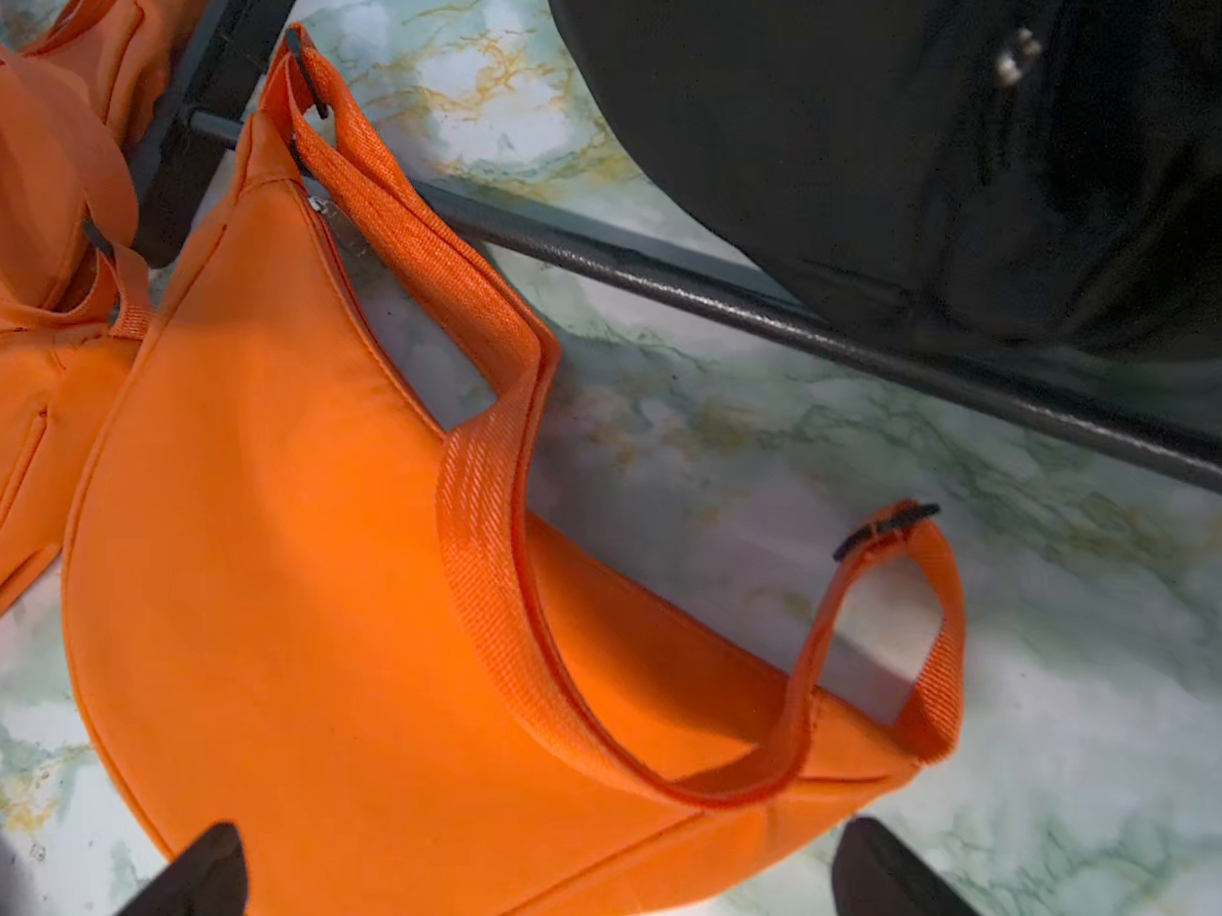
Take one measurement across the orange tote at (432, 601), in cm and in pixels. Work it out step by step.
Actual size ≈ 27.1 cm
Edges: (131, 374), (776, 860)
Size in the image = √((776 - 131)² + (860 - 374)²) = 808 px
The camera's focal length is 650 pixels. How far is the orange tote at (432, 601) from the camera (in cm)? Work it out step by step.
Depth = focal length × actual size / size in the image = 650 × 27.1 / 808 = 21.8 cm
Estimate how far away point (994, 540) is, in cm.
20.0
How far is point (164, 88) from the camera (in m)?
0.330
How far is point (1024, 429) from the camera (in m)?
0.204
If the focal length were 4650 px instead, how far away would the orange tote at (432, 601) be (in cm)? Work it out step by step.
Depth = focal length × actual size / size in the image = 4650 × 27.1 / 808 = 156.0 cm
